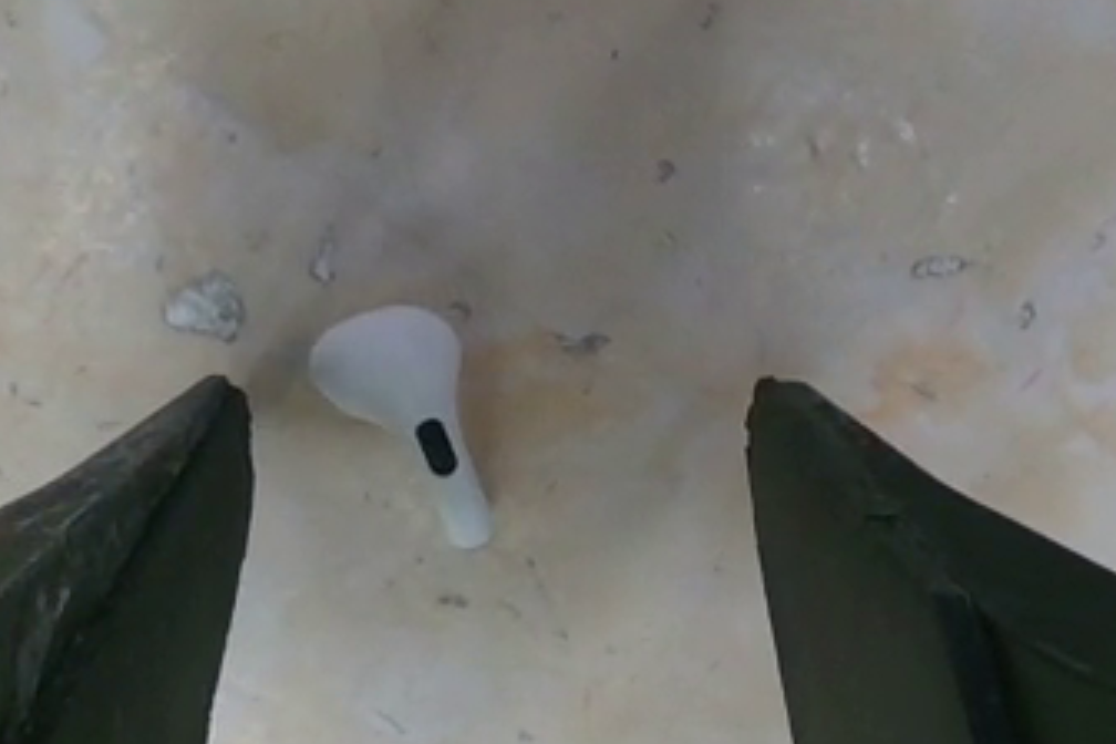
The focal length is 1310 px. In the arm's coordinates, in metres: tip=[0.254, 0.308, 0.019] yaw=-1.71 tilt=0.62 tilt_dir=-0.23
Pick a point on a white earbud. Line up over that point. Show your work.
White earbud: at (403, 403)
Where the gripper would land: (506, 382)
Error right in the picture: about -0.013 m
Error up in the picture: about -0.003 m
Picture right, in the arm's axes = (cos(yaw), sin(yaw)) = (cos(-1.71), sin(-1.71)) = (-0.139, -0.990)
Picture up, in the arm's axes = (-sin(yaw), cos(yaw)) = (0.990, -0.139)
Move = error right * picture right + error up * picture up = -0.013 * (-0.139, -0.990) + (-0.003) * (0.990, -0.139) = (-0.001, 0.013) m
New position = tip + move = (0.254, 0.308) + (-0.001, 0.013) = (0.253, 0.321) m
Distance to move = sqrt((-0.001)^2 + 0.013^2) = 0.013 m
Lined up already (within 0.02 m)? 0.013 < 0.02, so yes
